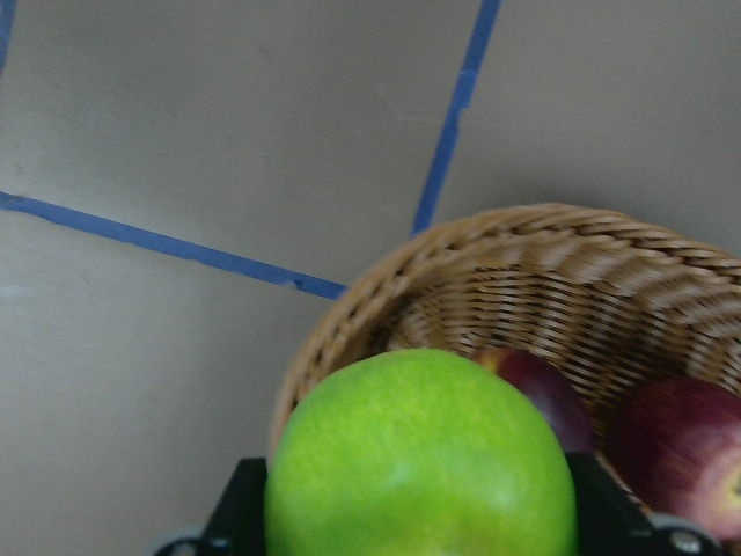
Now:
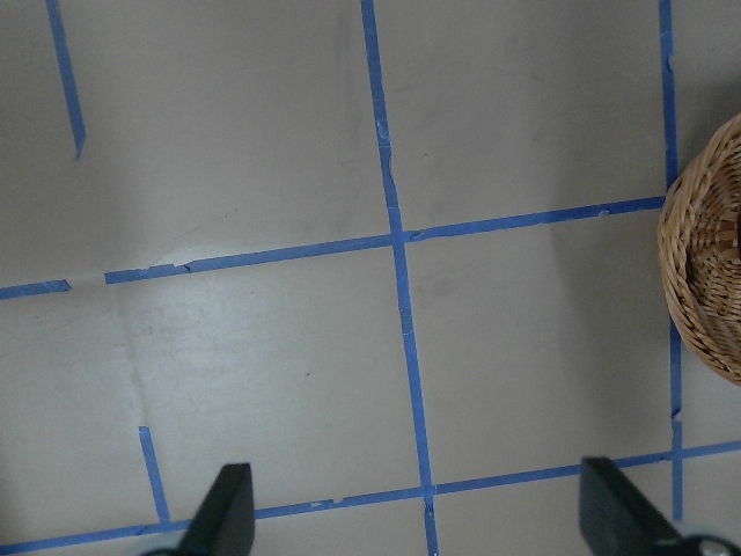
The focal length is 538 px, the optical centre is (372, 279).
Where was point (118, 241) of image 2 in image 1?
out of view
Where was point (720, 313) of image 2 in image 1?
hidden
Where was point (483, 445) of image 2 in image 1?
[11, 536]
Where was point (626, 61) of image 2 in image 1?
[398, 86]
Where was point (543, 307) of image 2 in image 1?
[161, 380]
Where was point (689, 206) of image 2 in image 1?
[347, 323]
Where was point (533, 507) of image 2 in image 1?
out of view
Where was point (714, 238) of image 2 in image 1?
hidden
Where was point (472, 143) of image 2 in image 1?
[133, 99]
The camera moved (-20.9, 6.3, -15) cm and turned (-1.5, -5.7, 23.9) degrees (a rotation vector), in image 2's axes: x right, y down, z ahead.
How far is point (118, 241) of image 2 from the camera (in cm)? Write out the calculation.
Match in image 1: out of view, so can't triangulate
Depth ≈ 44.6 cm
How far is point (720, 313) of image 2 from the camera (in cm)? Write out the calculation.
Match in image 1: hidden, so can't triangulate
Depth ≈ 46.6 cm
